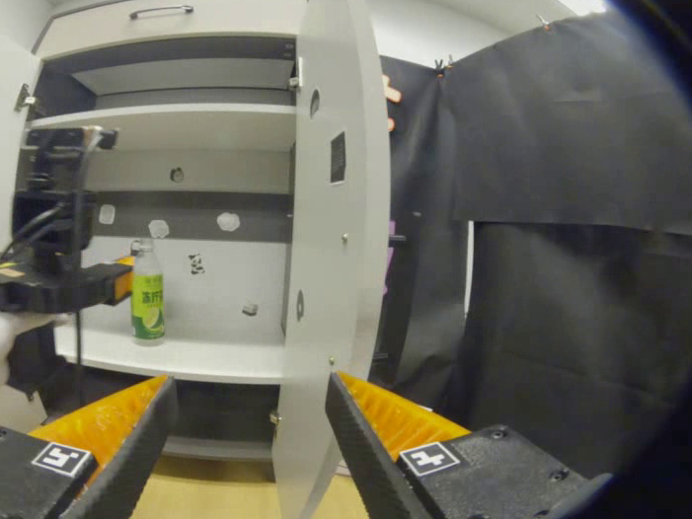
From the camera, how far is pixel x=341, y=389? The camera is 137 mm from pixel x=341, y=389.
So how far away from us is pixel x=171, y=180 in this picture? It's about 601 mm away.
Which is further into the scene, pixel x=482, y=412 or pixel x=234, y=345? Pixel x=482, y=412 is the more distant one.
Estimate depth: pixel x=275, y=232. The depth is 687 mm.
